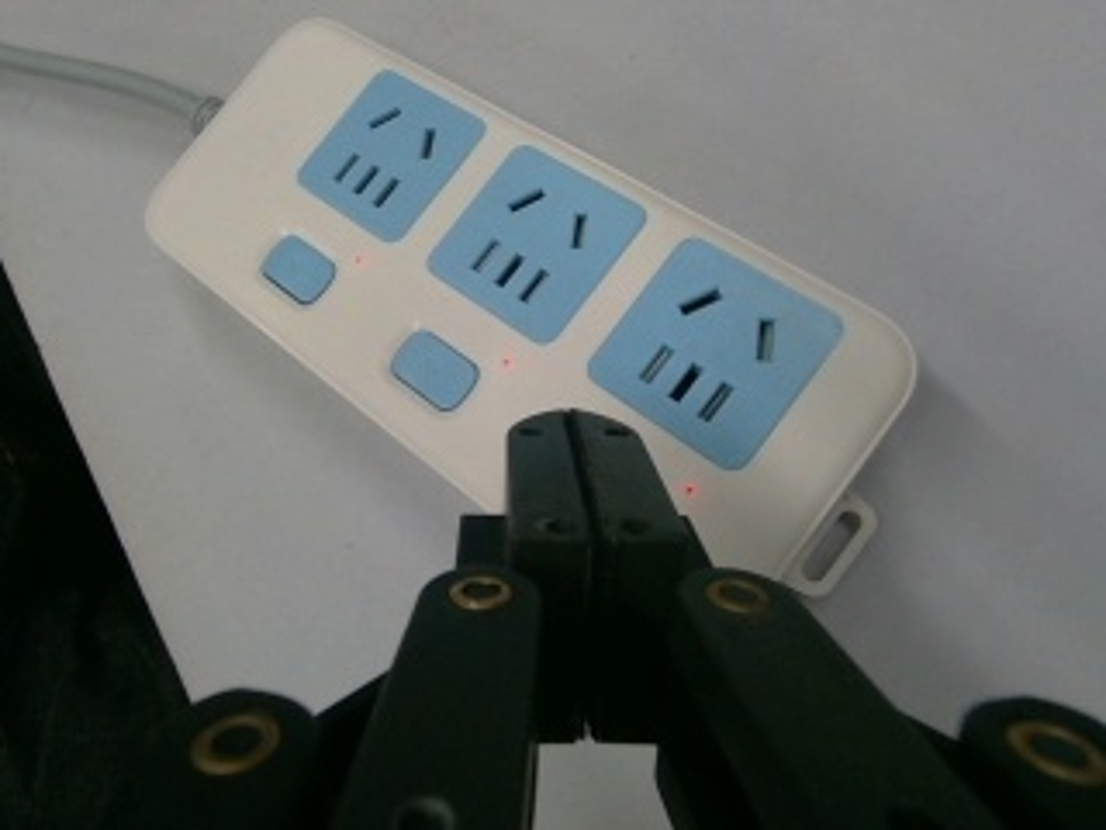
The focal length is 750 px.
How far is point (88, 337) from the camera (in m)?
0.216
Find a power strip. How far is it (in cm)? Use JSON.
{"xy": [478, 278], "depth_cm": 15.2}
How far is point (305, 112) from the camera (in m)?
0.177
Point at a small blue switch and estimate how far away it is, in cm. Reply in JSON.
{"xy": [433, 368], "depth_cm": 15.0}
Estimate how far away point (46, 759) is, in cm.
29.7
